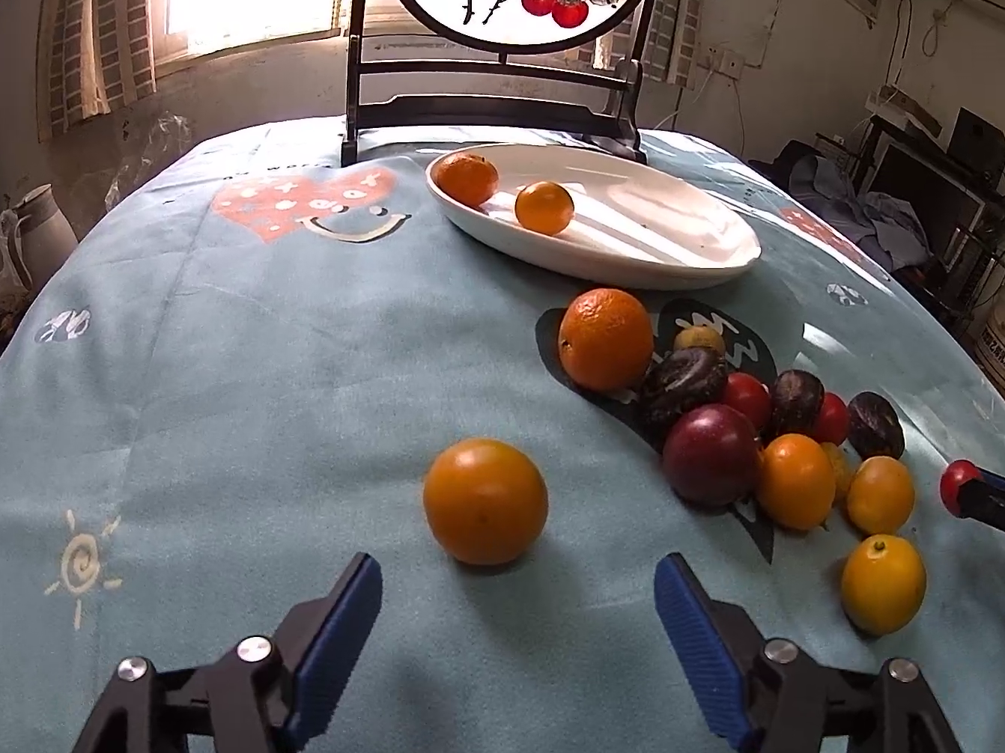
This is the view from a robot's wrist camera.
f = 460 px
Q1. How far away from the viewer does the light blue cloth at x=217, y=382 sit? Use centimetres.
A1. 17.4 cm

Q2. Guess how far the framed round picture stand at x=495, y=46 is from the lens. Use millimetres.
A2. 387 mm

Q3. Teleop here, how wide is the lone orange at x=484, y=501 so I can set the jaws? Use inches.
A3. 1.5 in

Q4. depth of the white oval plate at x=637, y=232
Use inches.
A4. 12.7 in

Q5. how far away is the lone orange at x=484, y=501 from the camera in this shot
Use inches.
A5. 5.0 in

